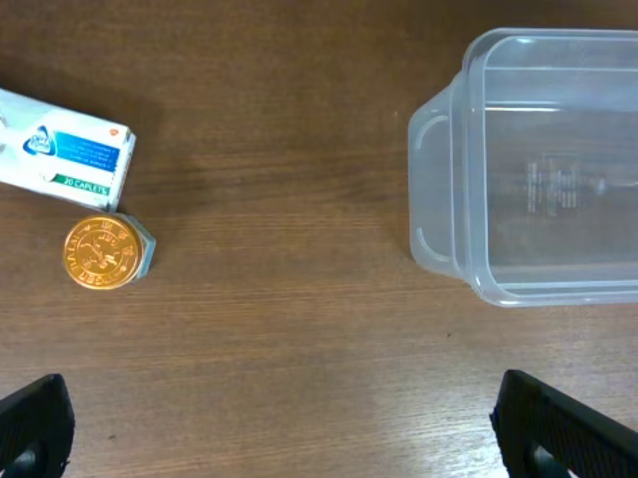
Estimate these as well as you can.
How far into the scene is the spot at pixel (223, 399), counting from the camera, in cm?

Approx. 28.4 cm

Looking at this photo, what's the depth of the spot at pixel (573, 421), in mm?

Approx. 74 mm

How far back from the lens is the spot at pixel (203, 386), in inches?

Approx. 11.1 in

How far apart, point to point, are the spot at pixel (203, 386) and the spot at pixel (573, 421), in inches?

Approx. 9.7 in

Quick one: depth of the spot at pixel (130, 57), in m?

Approx. 0.272 m

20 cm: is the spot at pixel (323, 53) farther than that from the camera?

Yes

